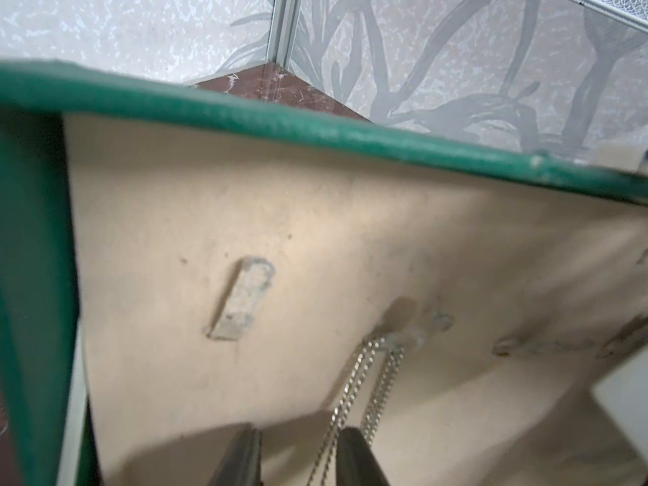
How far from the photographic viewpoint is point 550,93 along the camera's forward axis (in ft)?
1.58

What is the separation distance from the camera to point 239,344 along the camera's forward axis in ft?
0.28

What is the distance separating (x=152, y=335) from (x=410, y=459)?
0.297ft

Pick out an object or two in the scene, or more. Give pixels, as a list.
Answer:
- jewelry chain [362, 374]

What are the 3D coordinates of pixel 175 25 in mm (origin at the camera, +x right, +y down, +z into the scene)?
(-198, -269, 443)

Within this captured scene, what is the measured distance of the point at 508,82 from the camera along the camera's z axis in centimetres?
49.9

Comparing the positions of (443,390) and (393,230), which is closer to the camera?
(393,230)

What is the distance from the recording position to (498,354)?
99 mm

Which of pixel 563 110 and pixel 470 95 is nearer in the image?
pixel 563 110

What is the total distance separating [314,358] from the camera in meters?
0.09

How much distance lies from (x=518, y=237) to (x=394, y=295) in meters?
0.03

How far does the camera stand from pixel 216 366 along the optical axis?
3.33 inches

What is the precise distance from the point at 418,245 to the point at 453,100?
1.746ft

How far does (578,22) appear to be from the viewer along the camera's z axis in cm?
44.0

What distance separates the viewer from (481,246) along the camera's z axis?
0.274ft

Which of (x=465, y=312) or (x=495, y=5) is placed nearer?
(x=465, y=312)

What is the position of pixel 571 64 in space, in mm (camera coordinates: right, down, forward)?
(307, -208, 459)

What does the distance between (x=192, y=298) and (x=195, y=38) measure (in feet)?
1.70
